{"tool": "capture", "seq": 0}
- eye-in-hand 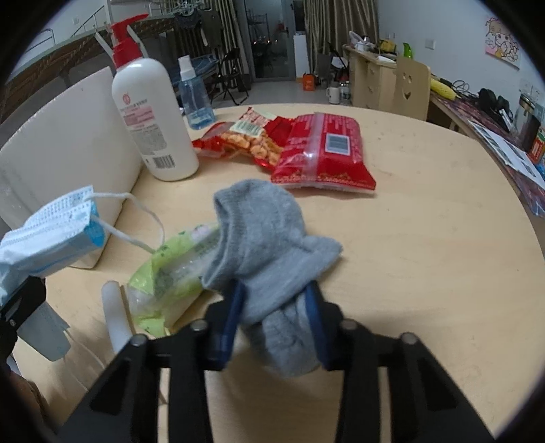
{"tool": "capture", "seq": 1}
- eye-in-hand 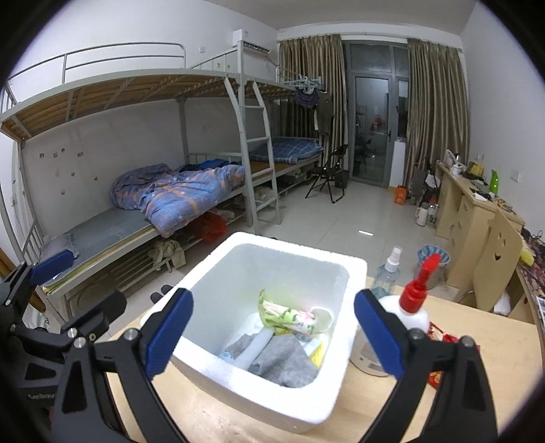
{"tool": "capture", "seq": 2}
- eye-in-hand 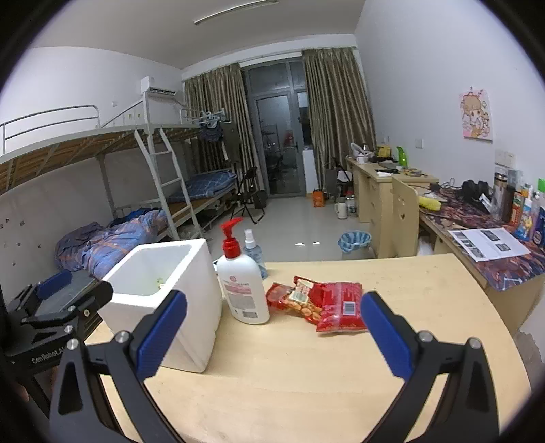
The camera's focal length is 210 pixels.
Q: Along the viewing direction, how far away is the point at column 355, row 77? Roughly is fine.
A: 255 cm
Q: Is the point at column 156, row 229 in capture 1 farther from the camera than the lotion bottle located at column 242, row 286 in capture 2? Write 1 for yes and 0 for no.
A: 1
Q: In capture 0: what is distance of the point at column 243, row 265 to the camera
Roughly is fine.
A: 11 cm
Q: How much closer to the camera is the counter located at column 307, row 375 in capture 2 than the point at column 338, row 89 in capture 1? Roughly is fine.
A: 244 cm
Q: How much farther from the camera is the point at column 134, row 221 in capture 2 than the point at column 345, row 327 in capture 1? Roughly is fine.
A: 121 cm
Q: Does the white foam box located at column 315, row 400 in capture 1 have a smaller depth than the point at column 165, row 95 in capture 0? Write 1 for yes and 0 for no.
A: 1
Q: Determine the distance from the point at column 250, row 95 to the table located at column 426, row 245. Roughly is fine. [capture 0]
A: 303 cm
